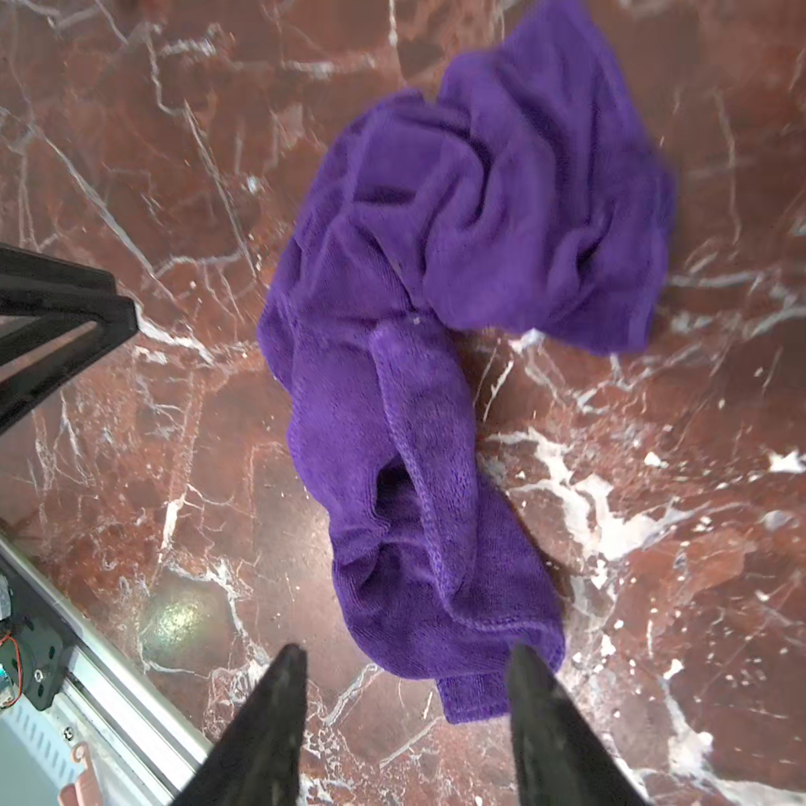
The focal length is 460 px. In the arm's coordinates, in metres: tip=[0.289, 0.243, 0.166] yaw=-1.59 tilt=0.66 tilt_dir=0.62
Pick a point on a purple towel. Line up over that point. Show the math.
Purple towel: at (487, 211)
Where the gripper would land: (520, 523)
Error right in the image ≈ -0.006 m
Error up in the image ≈ 0.138 m
Image right, in the arm's axes = (cos(yaw), sin(yaw)) = (cos(-1.59), sin(-1.59)) = (-0.019, -1.000)
Image up, in the arm's axes = (-sin(yaw), cos(yaw)) = (1.000, -0.019)
Move = error right * image right + error up * image up = -0.006 * (-0.019, -1.000) + 0.138 * (1.000, -0.019) = (0.138, 0.003) m
Goal = tip + move = (0.289, 0.243) + (0.138, 0.003) = (0.427, 0.246) m
Length of the move = sqrt(0.138^2 + 0.003^2) = 0.138 m
Lined up before the move (within 0.02 m)? 0.138 >= 0.02, so no
